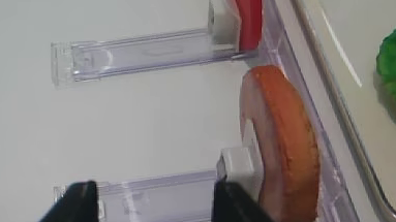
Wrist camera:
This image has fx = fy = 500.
(1) Where's the racked bun at <281, 149> relative to the claw, left or right?
Solution: Right
(2) How far to go forward till I'm level with the racked bun at <281, 149>, in meters?
Solution: 0.114 metres
